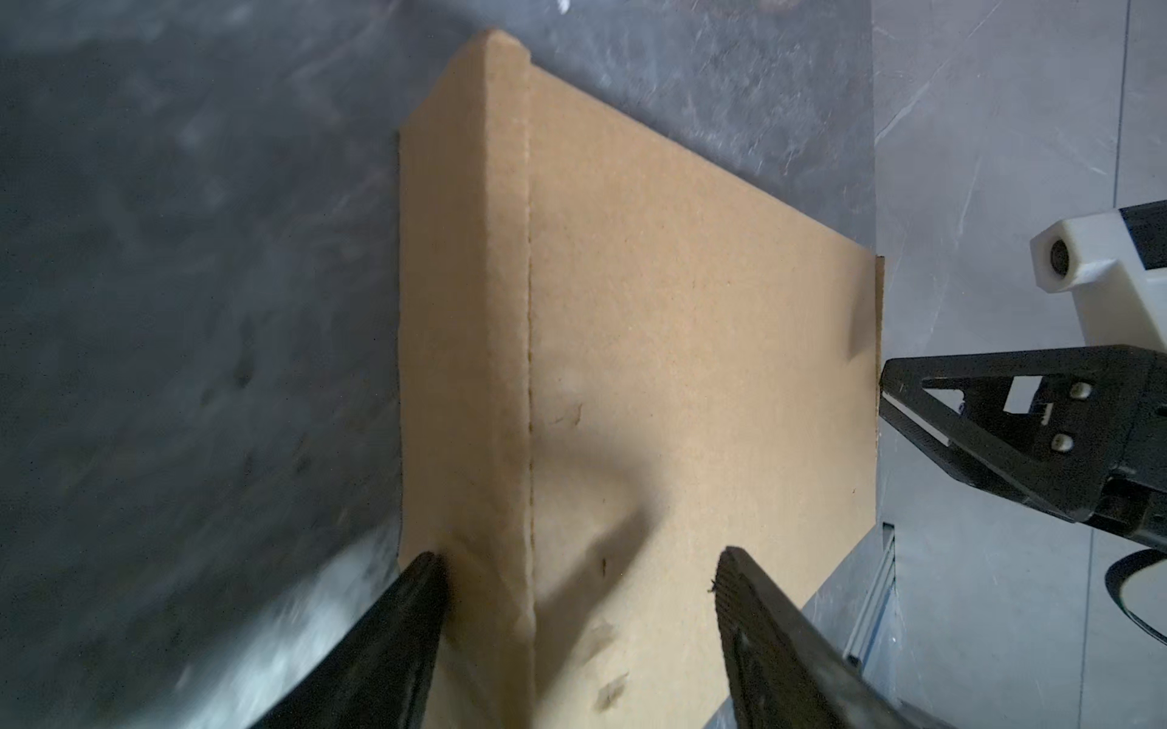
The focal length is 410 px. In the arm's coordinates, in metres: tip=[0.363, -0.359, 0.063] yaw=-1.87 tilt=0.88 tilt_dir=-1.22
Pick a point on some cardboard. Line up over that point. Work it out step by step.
Cardboard: pixel (642, 327)
Where the gripper would land: (579, 581)
Offset right in the image ≈ 0.018 m
Offset up in the image ≈ 0.056 m
Image right, in the arm's axes = (cos(yaw), sin(yaw)) = (cos(-1.87), sin(-1.87)) = (-0.295, -0.956)
Image up, in the arm's axes = (-sin(yaw), cos(yaw)) = (0.956, -0.295)
Move = offset right × image right + offset up × image up = 0.018 × (-0.295, -0.956) + 0.056 × (0.956, -0.295) = (0.048, -0.034) m
Target = tip + move = (0.363, -0.359) + (0.048, -0.034) = (0.411, -0.393) m
Length of the move = √(0.048² + (-0.034)²) = 0.059 m
Already lined up (within 0.02 m)? 0.059 ≥ 0.02, so no
